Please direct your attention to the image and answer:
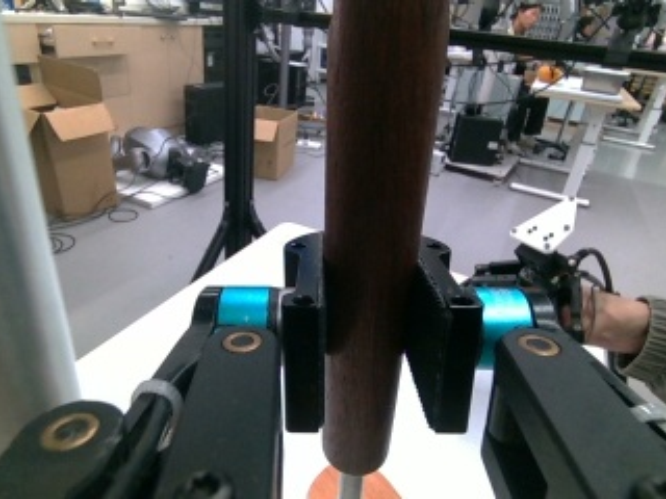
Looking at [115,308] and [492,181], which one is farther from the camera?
[492,181]

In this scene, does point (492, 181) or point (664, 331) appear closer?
point (664, 331)

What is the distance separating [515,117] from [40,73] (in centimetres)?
320.2

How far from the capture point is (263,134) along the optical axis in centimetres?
268.2

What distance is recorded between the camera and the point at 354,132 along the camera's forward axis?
7.8 centimetres

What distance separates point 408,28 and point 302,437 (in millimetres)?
456

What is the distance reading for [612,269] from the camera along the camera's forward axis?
2.287 m

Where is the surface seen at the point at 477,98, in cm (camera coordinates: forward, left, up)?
(335.6, -106.5, 111.4)

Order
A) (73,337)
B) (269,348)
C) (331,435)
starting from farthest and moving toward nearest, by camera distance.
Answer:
(73,337) → (331,435) → (269,348)

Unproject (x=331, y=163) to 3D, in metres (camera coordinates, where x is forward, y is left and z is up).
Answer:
(0.084, 0.000, 0.016)

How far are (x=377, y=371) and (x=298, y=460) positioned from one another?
1.255 ft

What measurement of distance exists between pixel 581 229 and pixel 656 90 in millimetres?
2560

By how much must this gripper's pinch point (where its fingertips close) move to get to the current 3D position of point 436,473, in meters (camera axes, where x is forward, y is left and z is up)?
(0.331, -0.095, -0.212)

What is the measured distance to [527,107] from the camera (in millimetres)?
3641

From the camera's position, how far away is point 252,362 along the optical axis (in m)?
0.065

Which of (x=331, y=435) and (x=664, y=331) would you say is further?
(x=664, y=331)

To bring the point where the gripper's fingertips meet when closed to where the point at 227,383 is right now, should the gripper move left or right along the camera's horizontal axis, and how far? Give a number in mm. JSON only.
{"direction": "left", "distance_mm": 20}

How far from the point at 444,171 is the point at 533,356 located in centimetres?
342.6

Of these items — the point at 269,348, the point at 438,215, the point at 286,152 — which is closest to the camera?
the point at 269,348

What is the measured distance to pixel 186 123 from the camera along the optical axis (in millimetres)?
3294

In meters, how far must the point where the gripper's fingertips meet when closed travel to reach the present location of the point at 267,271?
0.638

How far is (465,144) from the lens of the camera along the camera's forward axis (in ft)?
10.810

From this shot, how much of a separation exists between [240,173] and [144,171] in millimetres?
1206

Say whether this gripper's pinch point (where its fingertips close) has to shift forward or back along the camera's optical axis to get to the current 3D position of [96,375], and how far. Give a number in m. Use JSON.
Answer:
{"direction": "forward", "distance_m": 0.395}

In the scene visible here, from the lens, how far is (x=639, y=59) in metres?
0.996

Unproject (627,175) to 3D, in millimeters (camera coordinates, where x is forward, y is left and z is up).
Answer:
(3808, -2447, 615)

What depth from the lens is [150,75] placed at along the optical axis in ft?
9.766
